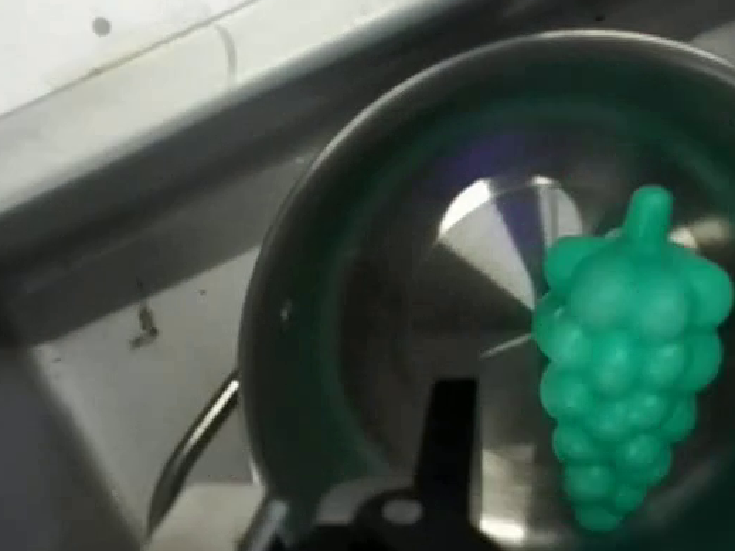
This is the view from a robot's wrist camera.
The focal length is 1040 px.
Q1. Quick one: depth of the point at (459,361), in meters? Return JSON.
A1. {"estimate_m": 0.233}

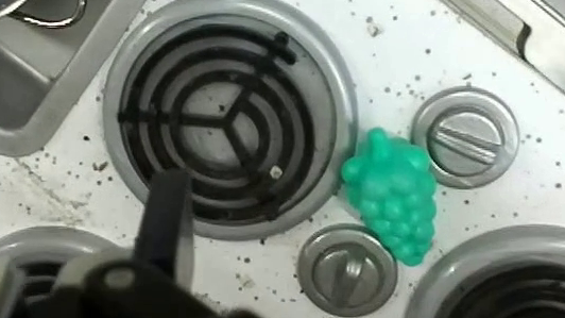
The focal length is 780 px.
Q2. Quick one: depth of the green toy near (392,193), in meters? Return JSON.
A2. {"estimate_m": 0.374}

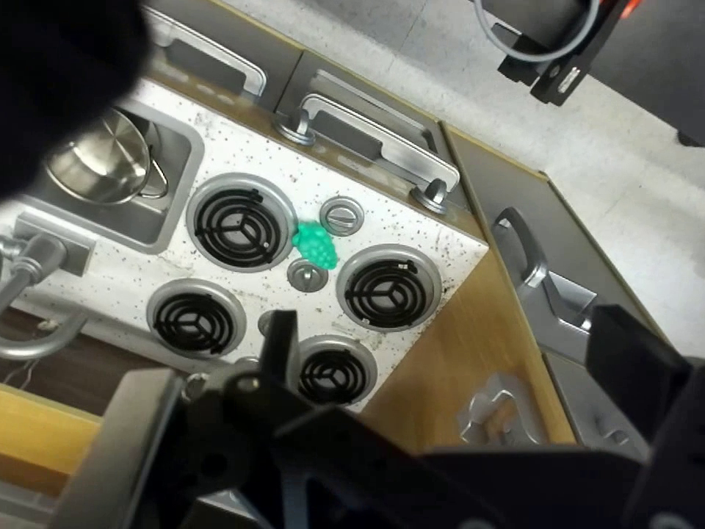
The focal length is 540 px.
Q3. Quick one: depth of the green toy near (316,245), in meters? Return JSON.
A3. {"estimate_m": 0.625}

